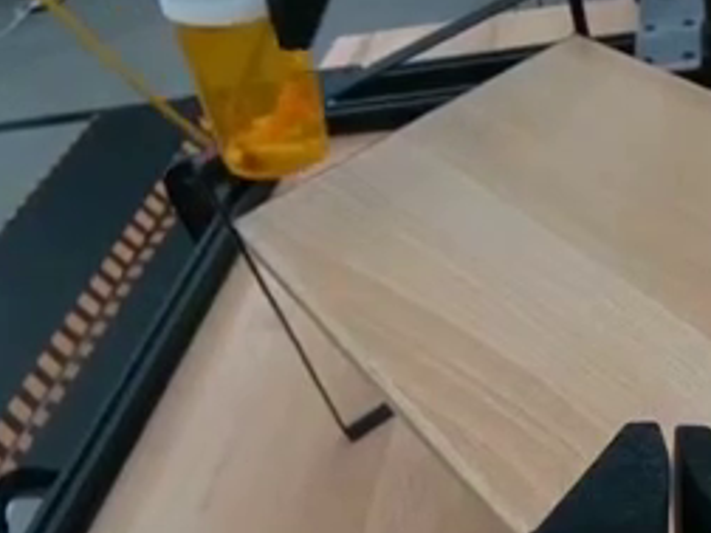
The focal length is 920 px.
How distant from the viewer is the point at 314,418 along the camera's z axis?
528 millimetres

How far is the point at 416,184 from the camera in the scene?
1.327 feet

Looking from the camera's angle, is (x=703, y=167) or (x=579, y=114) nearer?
(x=703, y=167)

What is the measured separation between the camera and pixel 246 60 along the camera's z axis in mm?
324

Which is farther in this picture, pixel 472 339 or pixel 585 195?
pixel 585 195

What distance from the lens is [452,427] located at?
29.0cm

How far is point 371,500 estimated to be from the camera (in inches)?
18.44

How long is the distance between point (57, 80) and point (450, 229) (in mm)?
3334

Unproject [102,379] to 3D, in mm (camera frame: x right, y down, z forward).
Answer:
(-503, 237, 2054)

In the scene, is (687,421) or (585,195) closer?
(687,421)

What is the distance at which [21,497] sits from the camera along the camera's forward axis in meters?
1.54

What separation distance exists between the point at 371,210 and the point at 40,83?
3.33 metres

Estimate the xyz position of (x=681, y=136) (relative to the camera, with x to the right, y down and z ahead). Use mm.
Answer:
(136, -55, 368)

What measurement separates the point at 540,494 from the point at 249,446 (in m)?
0.29

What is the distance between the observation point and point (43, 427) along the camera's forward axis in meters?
1.99

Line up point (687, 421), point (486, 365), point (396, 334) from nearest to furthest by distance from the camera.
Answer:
point (687, 421) < point (486, 365) < point (396, 334)

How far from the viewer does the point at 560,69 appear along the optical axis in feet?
1.45

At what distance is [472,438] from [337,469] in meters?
0.22

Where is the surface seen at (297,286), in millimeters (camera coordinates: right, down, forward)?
(-21, 8, 377)

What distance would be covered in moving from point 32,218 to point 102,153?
0.986ft

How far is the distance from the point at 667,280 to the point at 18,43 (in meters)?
3.90

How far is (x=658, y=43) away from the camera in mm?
670

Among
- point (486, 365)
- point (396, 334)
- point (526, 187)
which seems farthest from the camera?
point (526, 187)
